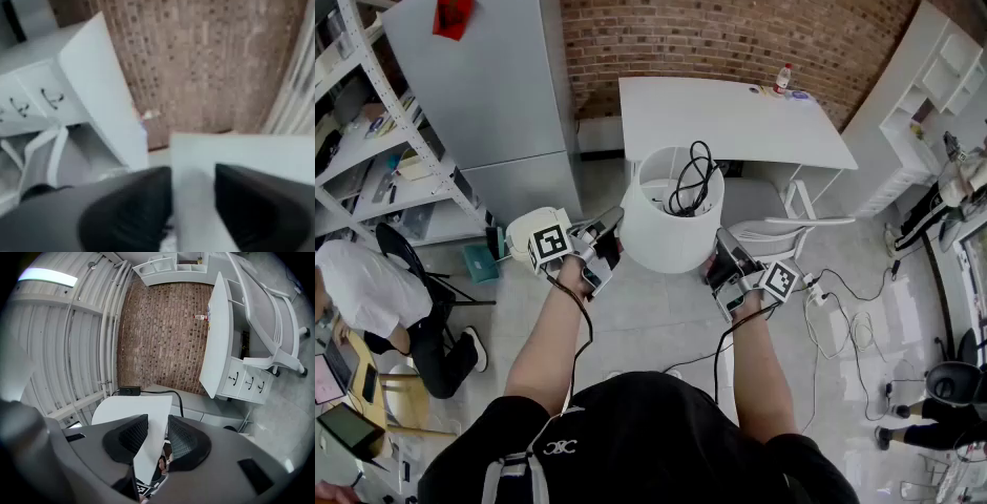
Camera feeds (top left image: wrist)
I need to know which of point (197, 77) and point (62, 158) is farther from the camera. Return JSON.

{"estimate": "point (197, 77)"}

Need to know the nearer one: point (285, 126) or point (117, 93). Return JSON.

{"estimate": "point (117, 93)"}

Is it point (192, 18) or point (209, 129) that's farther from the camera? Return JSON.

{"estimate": "point (209, 129)"}

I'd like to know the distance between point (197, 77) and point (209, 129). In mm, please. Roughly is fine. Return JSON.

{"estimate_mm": 935}

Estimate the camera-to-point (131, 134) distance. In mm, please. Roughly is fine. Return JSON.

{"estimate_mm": 1189}

